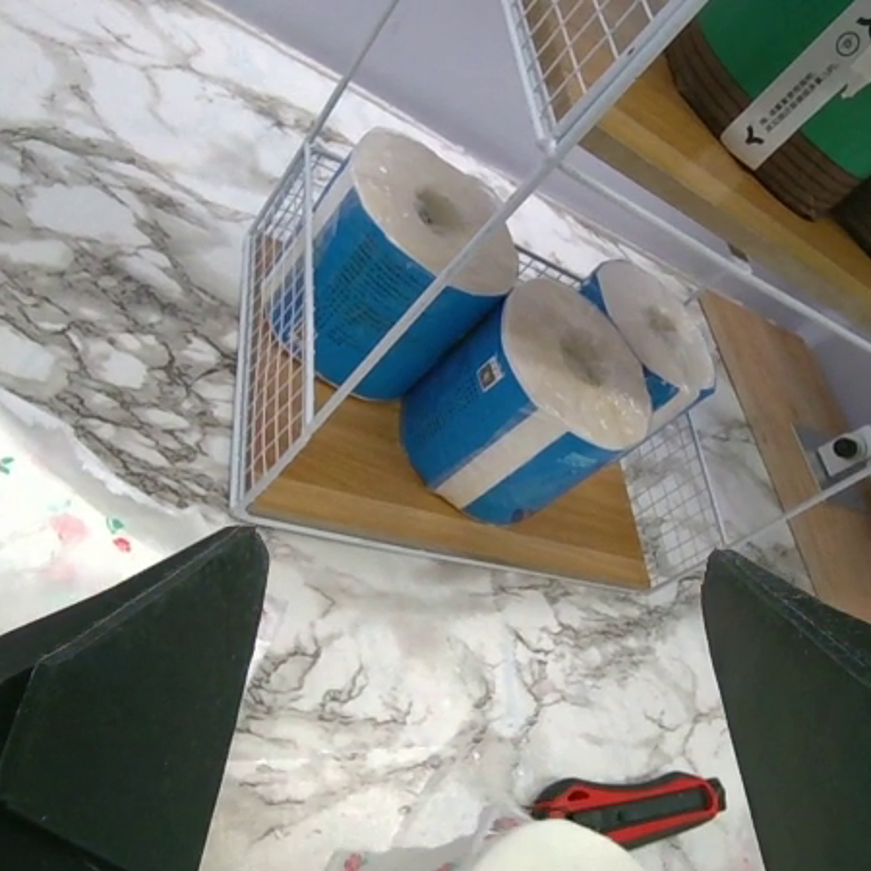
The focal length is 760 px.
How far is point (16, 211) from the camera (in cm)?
37.6
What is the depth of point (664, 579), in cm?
57.5
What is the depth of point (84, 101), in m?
0.439
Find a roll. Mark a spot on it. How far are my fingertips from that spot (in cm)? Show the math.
Where the fingertips would meet: at (475, 569), depth ≈ 14.9 cm
Roll: at (539, 397), depth ≈ 38.1 cm
Forward = object depth - fingertip depth = 38.1 - 14.9 = 23.2 cm
Right of the fingertips ≈ 2.2 cm
Down from the fingertips ≈ -5.7 cm
Total distance = sqrt(forward^2 + right^2 + down^2) = sqrt(23.2^2 + 2.2^2 + (-5.7)^2) = 24.0 cm
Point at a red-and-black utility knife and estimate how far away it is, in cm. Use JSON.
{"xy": [633, 813], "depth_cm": 42.1}
